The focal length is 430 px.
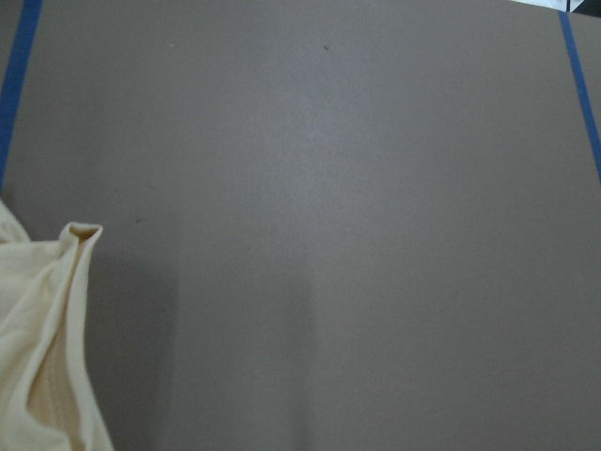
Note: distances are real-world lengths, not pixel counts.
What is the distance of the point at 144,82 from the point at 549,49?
12.61 inches

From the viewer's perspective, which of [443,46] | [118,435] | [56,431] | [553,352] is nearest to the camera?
[56,431]

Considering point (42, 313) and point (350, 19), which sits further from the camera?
point (350, 19)

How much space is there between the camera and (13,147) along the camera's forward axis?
0.233m

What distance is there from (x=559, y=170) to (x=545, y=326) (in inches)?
4.65

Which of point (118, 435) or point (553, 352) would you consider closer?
point (118, 435)

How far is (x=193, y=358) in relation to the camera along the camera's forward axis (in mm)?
220

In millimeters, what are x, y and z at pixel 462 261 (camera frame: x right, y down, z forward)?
(102, 24, 274)

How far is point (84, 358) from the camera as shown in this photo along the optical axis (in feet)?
0.692

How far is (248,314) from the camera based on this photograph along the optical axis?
233mm

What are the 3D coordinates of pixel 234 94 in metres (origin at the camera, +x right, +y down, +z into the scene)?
(-0.043, -0.082, 0.275)

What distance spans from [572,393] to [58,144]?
1.094 feet

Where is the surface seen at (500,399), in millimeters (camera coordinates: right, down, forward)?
(115, 102, 251)

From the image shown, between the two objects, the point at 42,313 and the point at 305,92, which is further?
the point at 305,92

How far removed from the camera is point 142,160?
0.248 metres

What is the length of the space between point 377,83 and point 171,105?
14.1 centimetres

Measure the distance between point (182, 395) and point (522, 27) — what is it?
14.73 inches

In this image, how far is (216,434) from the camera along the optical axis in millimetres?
212

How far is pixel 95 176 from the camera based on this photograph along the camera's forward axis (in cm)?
23.8

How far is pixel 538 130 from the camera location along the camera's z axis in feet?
1.067

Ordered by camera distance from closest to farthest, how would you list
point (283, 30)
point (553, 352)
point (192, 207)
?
1. point (192, 207)
2. point (553, 352)
3. point (283, 30)

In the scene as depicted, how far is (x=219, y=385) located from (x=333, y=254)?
9.5 cm

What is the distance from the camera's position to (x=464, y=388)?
0.813ft
